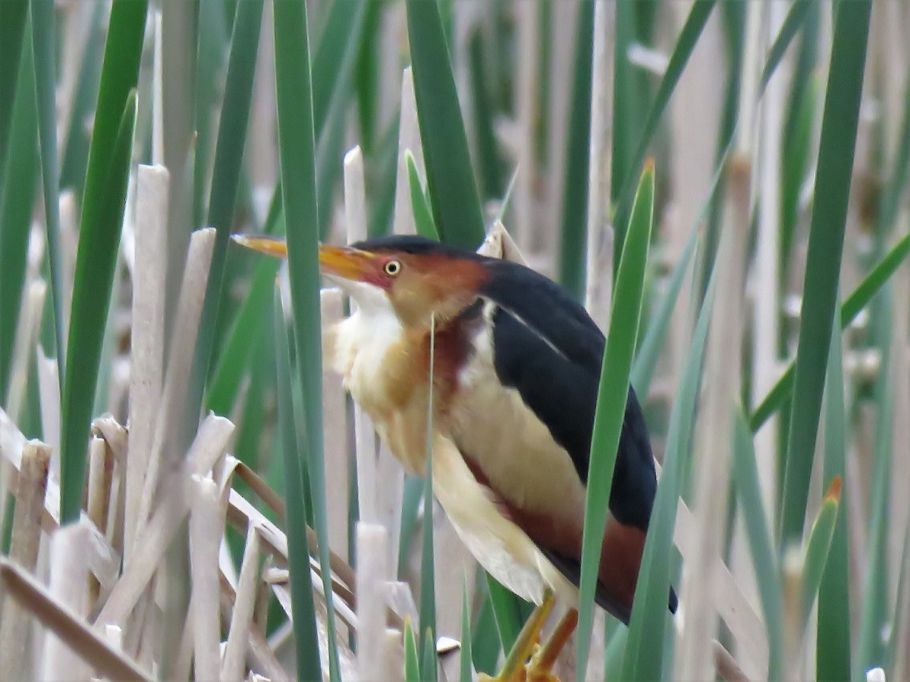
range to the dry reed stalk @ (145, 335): 706 mm
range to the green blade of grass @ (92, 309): 663 mm
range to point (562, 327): 813 mm
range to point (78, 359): 659 mm
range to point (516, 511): 823 mm
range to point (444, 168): 763 mm
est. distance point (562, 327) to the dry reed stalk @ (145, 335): 197 mm
